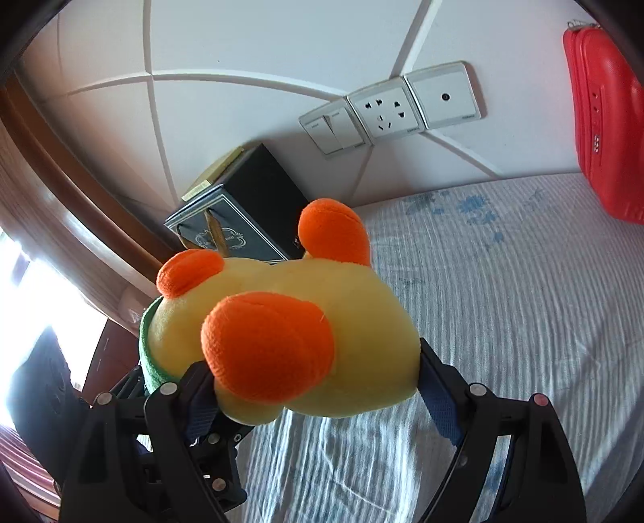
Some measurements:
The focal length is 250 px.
A string stretched from the spot at x=365, y=363 to the bed at x=523, y=302 would measure 0.206 meters.
Of the bed at x=523, y=302 and the spot at x=386, y=398, the one sitting further away is the bed at x=523, y=302.
The real-world distance between the spot at x=289, y=200 and the spot at x=125, y=359 is approximately 1.500 meters.
